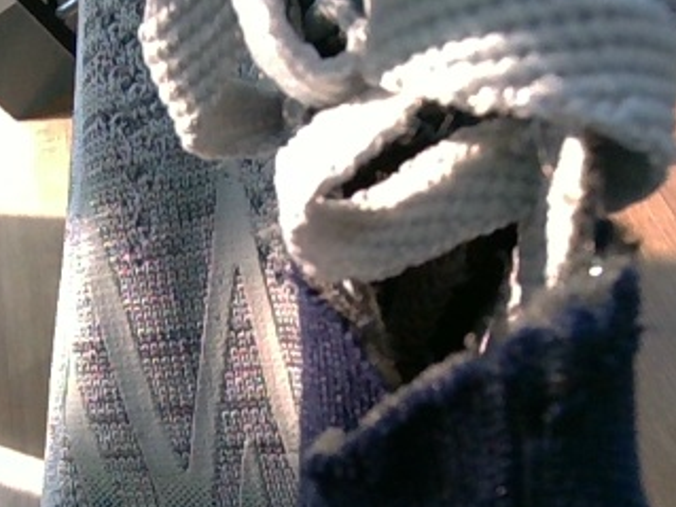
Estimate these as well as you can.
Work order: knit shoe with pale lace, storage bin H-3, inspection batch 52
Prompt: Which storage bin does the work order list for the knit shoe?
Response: H-3

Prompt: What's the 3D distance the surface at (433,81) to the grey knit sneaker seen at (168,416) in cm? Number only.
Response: 7.7

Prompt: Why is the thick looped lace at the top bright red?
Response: The lace isn't red; it is a pale greyish white.

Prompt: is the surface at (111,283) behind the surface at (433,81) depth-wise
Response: yes

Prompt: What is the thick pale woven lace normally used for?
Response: Fastening a shoe

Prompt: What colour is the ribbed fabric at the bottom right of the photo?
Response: Dark navy blue

